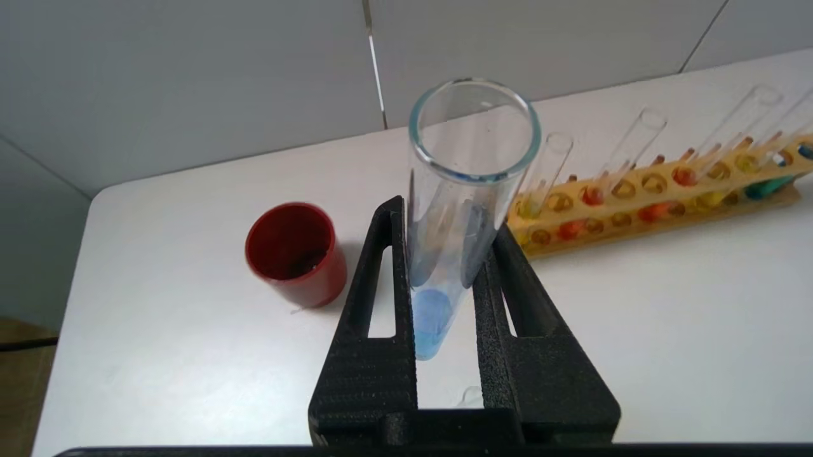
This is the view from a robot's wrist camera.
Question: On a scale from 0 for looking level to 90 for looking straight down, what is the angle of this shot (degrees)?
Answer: 61 degrees

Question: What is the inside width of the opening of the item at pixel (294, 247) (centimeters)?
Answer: 7.6 centimeters

